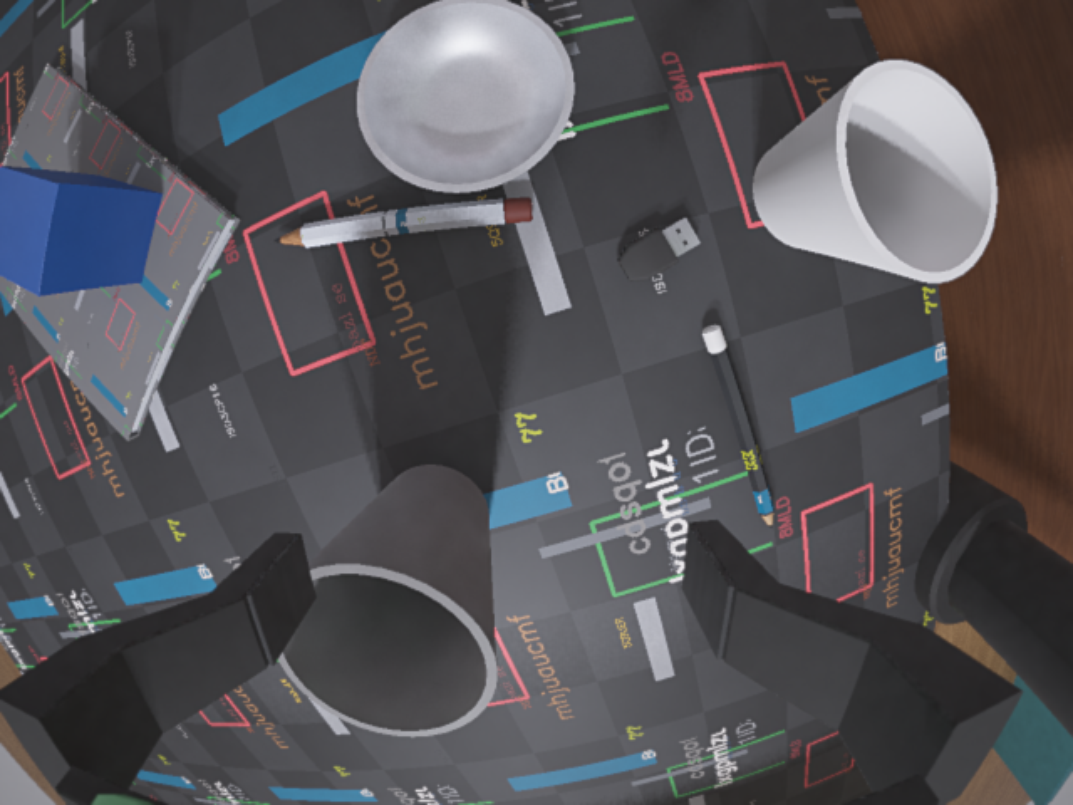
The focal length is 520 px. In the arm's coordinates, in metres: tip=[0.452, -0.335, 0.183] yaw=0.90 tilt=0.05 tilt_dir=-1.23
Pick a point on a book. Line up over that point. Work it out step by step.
Book: pixel (180, 262)
Spot straight below the gripper: (514, 422)
Offset right in the picture ~ -0.148 m
Offset up in the picture ~ 0.083 m
Picture right, in the arm's axes = (cos(yaw), sin(yaw)) = (cos(0.90), sin(0.90)) = (0.622, 0.783)
Picture up, in the arm's axes = (-sin(yaw), cos(yaw)) = (-0.783, 0.622)
Move = offset right * picture right + offset up * picture up = -0.148 * (0.622, 0.783) + 0.083 * (-0.783, 0.622) = (-0.157, -0.064) m
Goal = tip + move = (0.452, -0.335) + (-0.157, -0.064) = (0.295, -0.399) m
Length of the move = sqrt((-0.157)**2 + (-0.064)**2) = 0.170 m
Lined up to begin with (within 0.02 m)? 0.170 >= 0.02, so no
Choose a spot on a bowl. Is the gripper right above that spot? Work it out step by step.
Bowl: pixel (465, 94)
Spot straight below the gripper: (514, 422)
Offset right in the picture ~ -0.013 m
Offset up in the picture ~ 0.137 m
Picture right, in the arm's axes = (cos(yaw), sin(yaw)) = (cos(0.90), sin(0.90)) = (0.622, 0.783)
Picture up, in the arm's axes = (-sin(yaw), cos(yaw)) = (-0.783, 0.622)
Move = offset right * picture right + offset up * picture up = -0.013 * (0.622, 0.783) + 0.137 * (-0.783, 0.622) = (-0.115, 0.075) m
Goal = tip + move = (0.452, -0.335) + (-0.115, 0.075) = (0.337, -0.260) m
Length of the move = sqrt((-0.115)**2 + 0.075**2) = 0.137 m
Lined up (within 0.02 m)? 0.137 >= 0.02, so no
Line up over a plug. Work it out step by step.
Plug: pixel (656, 250)
Spot straight below the gripper: (514, 422)
Offset right in the picture ~ 0.059 m
Offset up in the picture ~ 0.070 m
Picture right, in the arm's axes = (cos(yaw), sin(yaw)) = (cos(0.90), sin(0.90)) = (0.622, 0.783)
Picture up, in the arm's axes = (-sin(yaw), cos(yaw)) = (-0.783, 0.622)
Move = offset right * picture right + offset up * picture up = 0.059 * (0.622, 0.783) + 0.070 * (-0.783, 0.622) = (-0.018, 0.090) m
Goal = tip + move = (0.452, -0.335) + (-0.018, 0.090) = (0.434, -0.245) m
Length of the move = sqrt((-0.018)**2 + 0.090**2) = 0.092 m
Lined up to begin with (within 0.02 m)? 0.092 >= 0.02, so no
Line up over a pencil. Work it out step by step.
Pencil: pixel (411, 222)
Spot straight below the gripper: (514, 422)
Offset right in the picture ~ -0.036 m
Offset up in the picture ~ 0.085 m
Picture right, in the arm's axes = (cos(yaw), sin(yaw)) = (cos(0.90), sin(0.90)) = (0.622, 0.783)
Picture up, in the arm's axes = (-sin(yaw), cos(yaw)) = (-0.783, 0.622)
Move = offset right * picture right + offset up * picture up = -0.036 * (0.622, 0.783) + 0.085 * (-0.783, 0.622) = (-0.089, 0.025) m
Goal = tip + move = (0.452, -0.335) + (-0.089, 0.025) = (0.363, -0.310) m
Length of the move = sqrt((-0.089)**2 + 0.025**2) = 0.092 m
Lined up to begin with (within 0.02 m)? 0.092 >= 0.02, so no
